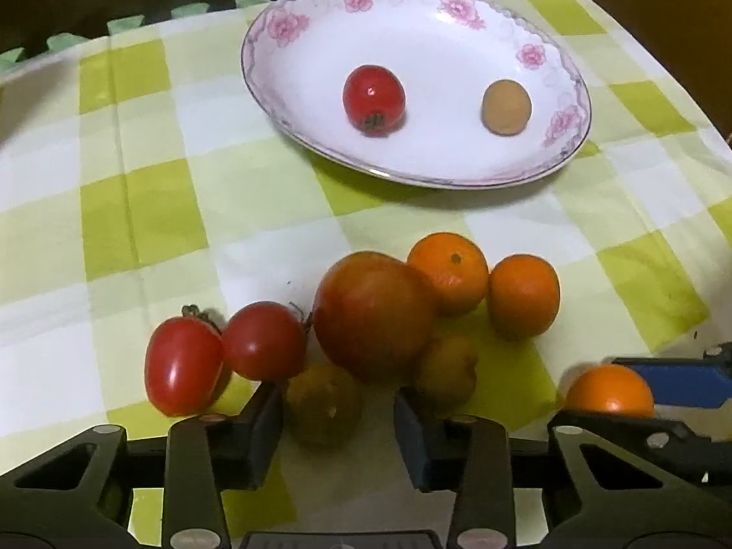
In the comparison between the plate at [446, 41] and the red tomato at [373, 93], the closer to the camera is the red tomato.
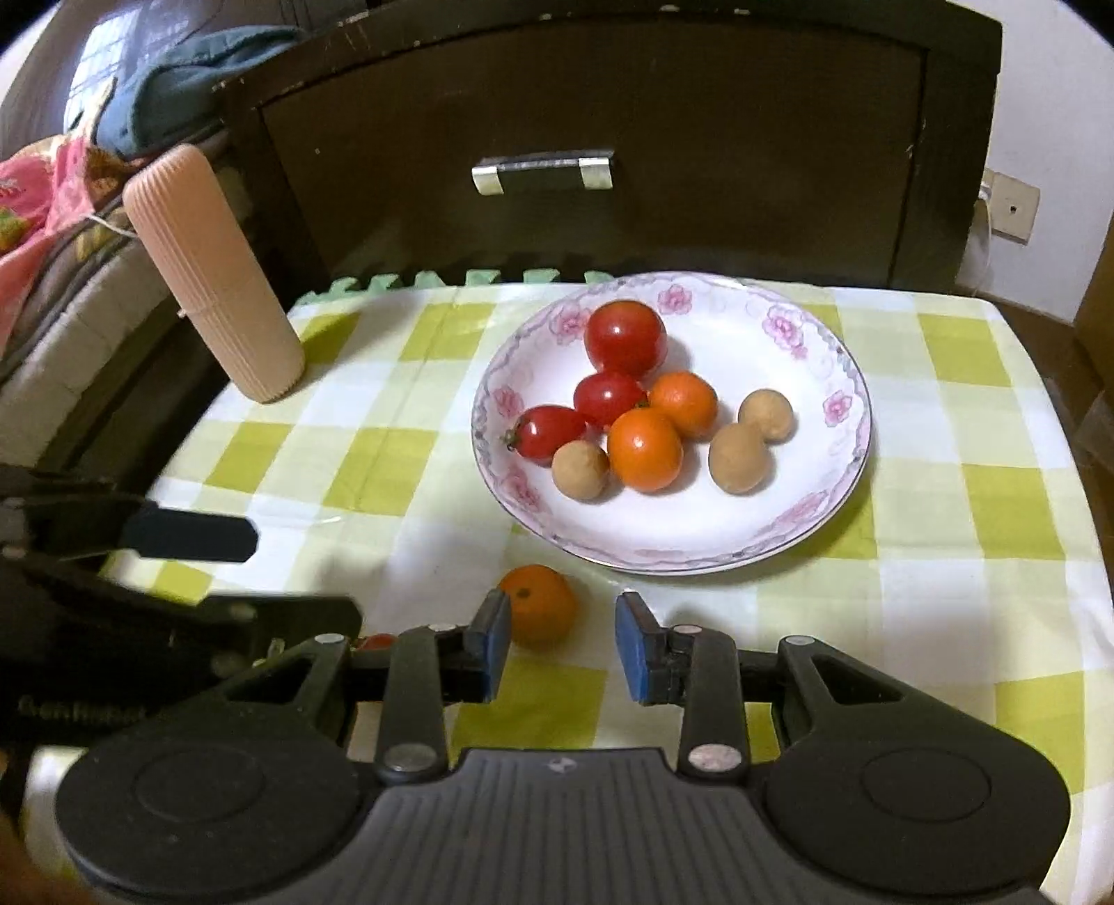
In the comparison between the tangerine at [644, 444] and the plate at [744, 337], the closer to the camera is the tangerine.
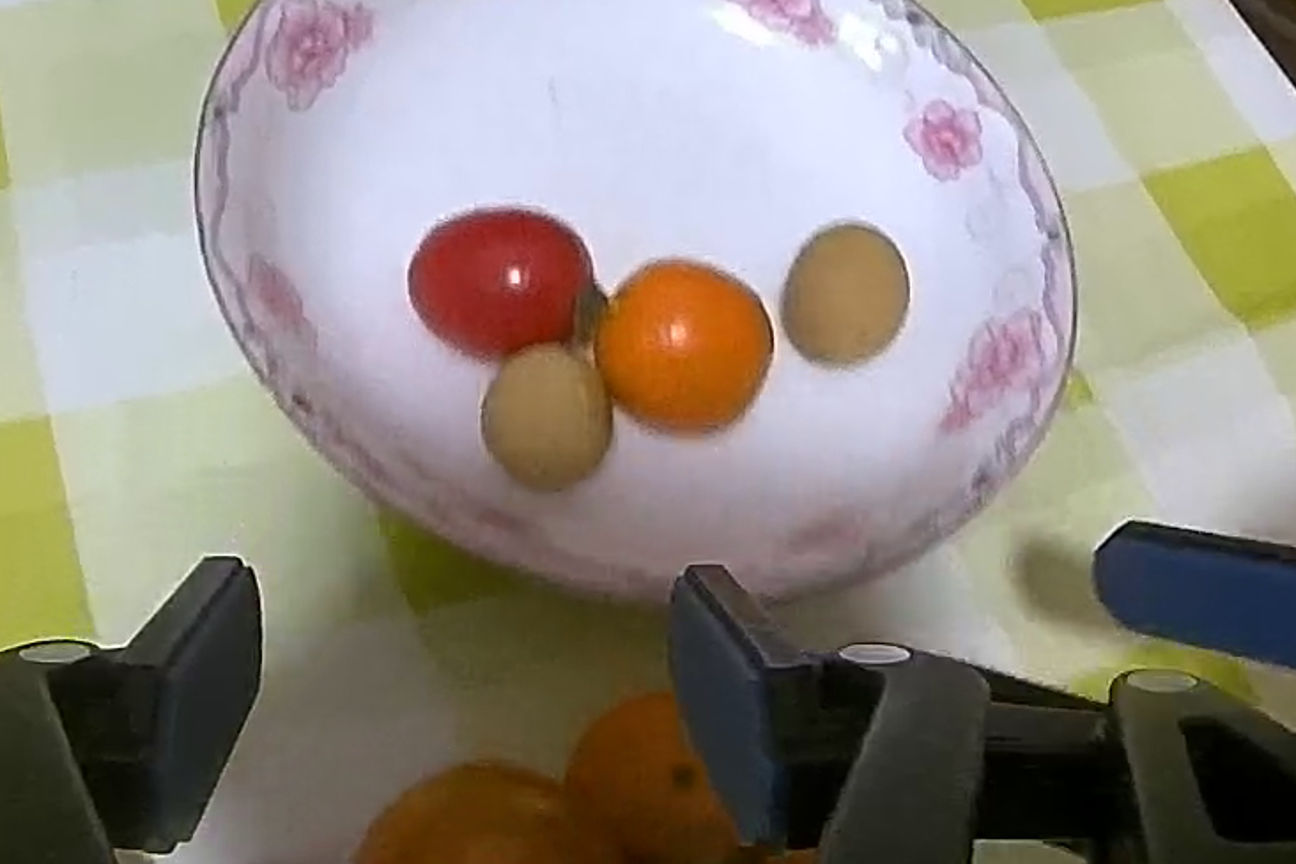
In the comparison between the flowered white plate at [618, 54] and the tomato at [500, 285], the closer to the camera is the tomato.
